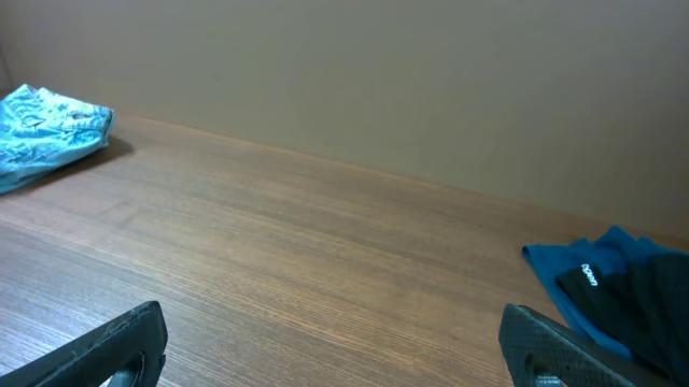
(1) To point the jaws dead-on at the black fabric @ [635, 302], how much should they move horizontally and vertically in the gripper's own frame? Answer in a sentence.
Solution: Aligning the claw with the black fabric @ [635, 302] in the tool frame takes 307 mm to the right and 185 mm down.
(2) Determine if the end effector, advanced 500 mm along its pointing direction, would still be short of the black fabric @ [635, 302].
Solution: No.
